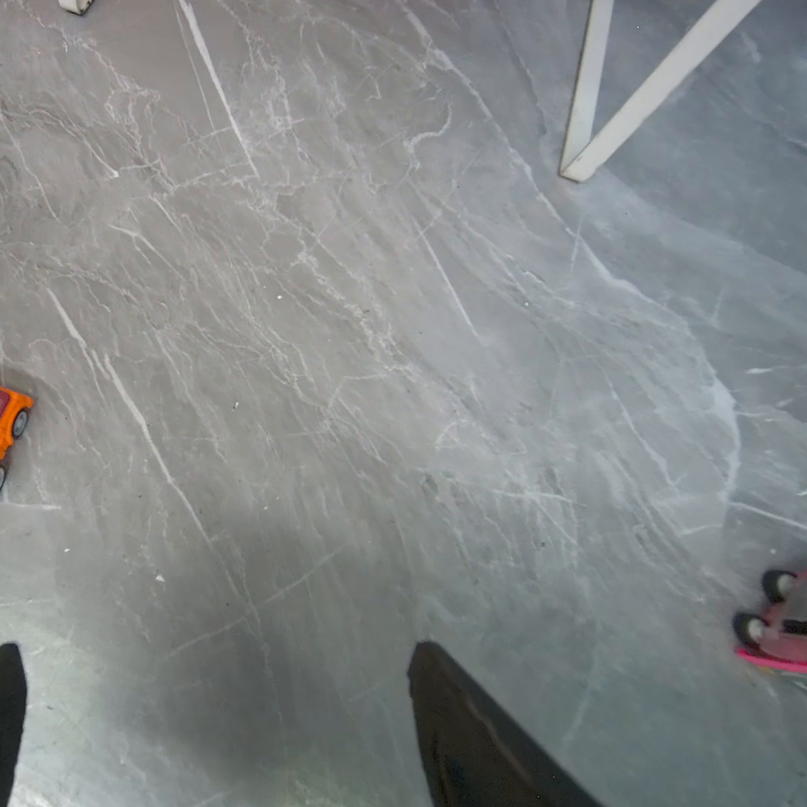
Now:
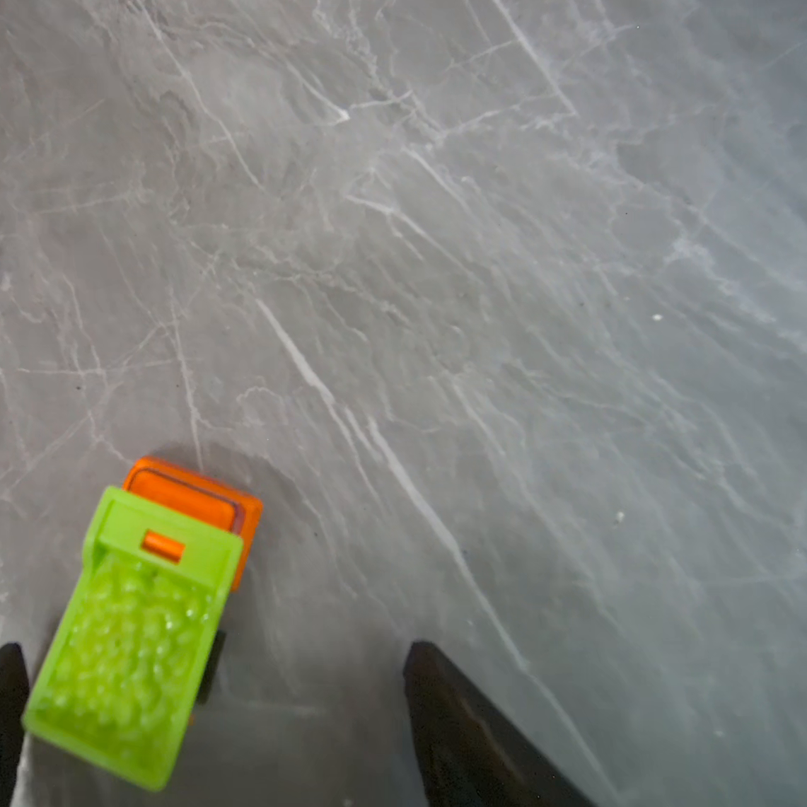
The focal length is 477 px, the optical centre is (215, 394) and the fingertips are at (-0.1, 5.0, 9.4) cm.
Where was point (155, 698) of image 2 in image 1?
out of view
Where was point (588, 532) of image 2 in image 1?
[218, 413]
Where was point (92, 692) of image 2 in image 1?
out of view
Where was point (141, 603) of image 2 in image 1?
out of view
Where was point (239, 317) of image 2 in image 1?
[35, 298]
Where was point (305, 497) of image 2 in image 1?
[62, 399]
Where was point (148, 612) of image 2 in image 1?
out of view
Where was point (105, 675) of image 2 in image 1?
out of view
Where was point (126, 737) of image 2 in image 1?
out of view
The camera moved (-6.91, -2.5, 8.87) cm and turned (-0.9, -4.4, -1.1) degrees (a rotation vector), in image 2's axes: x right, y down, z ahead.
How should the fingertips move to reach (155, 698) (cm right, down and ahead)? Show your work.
Match in image 1: out of view, so can't triangulate
Estimated depth ≈ 7.6 cm
Right of the camera ≈ -1.0 cm
Down from the camera ≈ 4.6 cm
From the fingertips = (right, down, depth) - fingertips = (-1.0, 4.6, 7.6) - (-0.1, 5.0, 9.4) = (-0.9, -0.4, -1.8) cm
Is that point where the fingertips would close? maybe
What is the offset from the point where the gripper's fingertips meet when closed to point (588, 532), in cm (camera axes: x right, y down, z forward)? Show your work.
Match in image 1: (218, 413)
Lens distortion: small
Without the rotation = (218, 413) rotated by (0.9, 4.4, 1.1) degrees = (254, 406)
Shift in x = 254 - 588 = -334 px
Pixels from centre = 254 - 215 = 39 px
Depth = (focal length * move right - pixels from centre * move ahead) / shift = (477 * (-6.91) - 39 * 8.87) / (-334) = (-3296.07 - 345.93) / (-334) = -3642 / (-334) = 10.9 cm
Right of the camera ≈ 8.6 cm
Down from the camera ≈ 3.0 cm
From the fingertips = (right, down, depth) - fingertips = (8.6, 3.0, 10.9) - (-0.1, 5.0, 9.4) = (8.7, -2.0, 1.5) cm
Is that point where the fingertips would close? no
